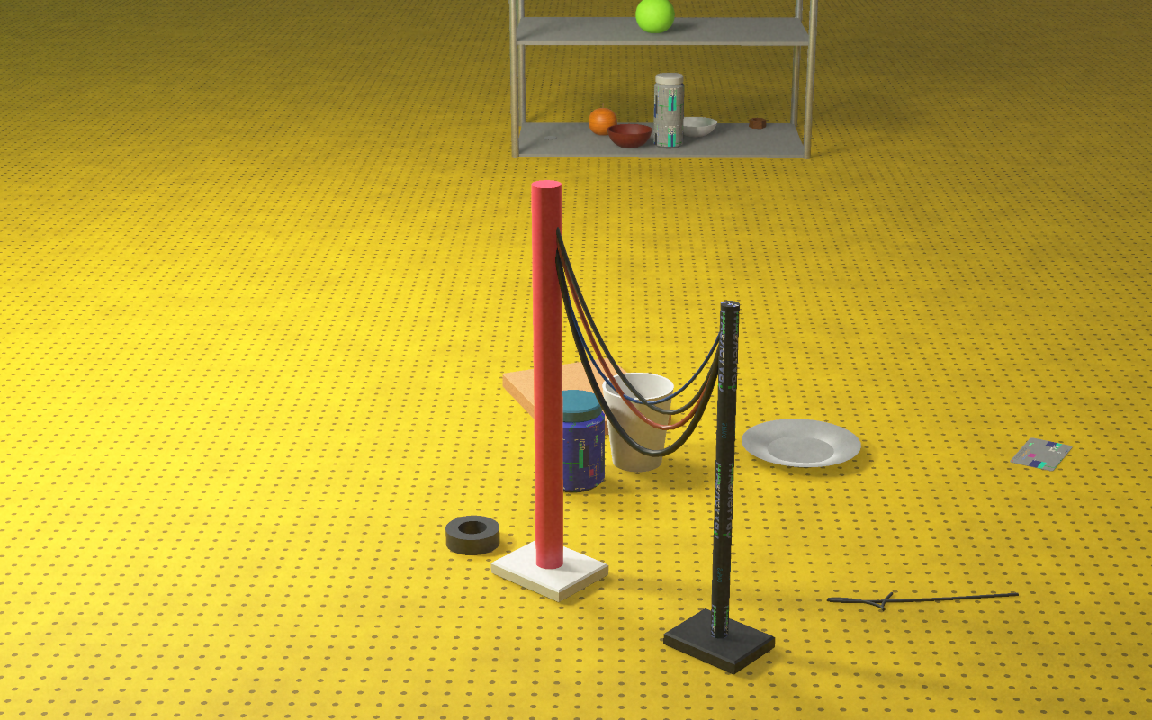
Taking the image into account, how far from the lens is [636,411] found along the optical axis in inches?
66.10

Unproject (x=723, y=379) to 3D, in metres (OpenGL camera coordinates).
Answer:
(0.136, -0.018, -1.583)

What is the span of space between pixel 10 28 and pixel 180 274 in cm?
242.9

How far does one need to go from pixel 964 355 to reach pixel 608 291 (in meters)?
0.58

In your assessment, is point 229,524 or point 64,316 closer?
point 229,524

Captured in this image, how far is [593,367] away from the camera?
2.35m

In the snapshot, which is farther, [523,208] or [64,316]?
[523,208]

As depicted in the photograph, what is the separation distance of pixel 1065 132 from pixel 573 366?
177.2 cm

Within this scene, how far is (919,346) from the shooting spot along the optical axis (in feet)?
8.12

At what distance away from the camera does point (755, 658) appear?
166.7cm

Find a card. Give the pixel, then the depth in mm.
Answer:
(1041,454), 2122 mm

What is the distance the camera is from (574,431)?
6.526ft

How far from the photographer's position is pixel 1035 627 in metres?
1.73

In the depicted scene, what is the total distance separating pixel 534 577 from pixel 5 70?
9.956ft

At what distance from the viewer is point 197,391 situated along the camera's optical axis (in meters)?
2.32

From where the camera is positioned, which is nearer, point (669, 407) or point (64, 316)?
point (669, 407)

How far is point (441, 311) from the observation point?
8.594 feet

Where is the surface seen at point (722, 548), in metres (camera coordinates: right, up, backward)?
(0.141, -0.182, -1.645)
